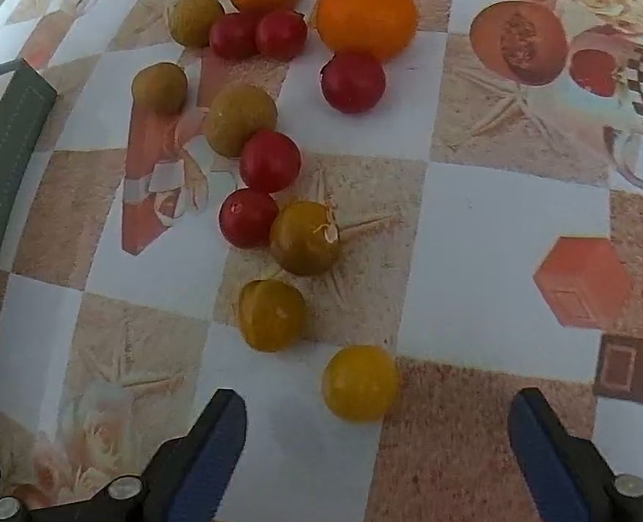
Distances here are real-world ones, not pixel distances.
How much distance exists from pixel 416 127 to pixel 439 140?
0.01m

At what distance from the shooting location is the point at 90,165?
194 mm

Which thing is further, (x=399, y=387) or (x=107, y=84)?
(x=107, y=84)

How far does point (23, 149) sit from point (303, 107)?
0.536 feet

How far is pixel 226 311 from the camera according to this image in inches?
5.93

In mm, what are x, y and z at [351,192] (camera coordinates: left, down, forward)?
(-10, -23, 153)

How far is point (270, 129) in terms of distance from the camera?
157 mm

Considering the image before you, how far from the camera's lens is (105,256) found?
0.17 metres

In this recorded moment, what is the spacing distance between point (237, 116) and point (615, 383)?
15.2cm

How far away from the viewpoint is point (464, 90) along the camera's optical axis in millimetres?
155

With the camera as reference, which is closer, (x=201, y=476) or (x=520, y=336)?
(x=201, y=476)

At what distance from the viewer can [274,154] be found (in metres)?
0.15

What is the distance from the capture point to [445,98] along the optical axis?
156 mm

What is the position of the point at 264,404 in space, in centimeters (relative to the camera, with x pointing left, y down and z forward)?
(1.9, 4.5, 13.7)

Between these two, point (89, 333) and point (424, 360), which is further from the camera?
point (89, 333)

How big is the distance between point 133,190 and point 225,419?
11.5 cm

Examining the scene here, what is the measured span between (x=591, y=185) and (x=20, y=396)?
0.813ft

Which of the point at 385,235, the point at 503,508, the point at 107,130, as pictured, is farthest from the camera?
the point at 107,130

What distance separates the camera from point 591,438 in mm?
108

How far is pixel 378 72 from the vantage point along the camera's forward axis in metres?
0.15

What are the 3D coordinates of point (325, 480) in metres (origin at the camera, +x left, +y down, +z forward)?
(0.000, 0.066, 0.125)

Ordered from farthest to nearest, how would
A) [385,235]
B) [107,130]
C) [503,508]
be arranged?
[107,130] → [385,235] → [503,508]
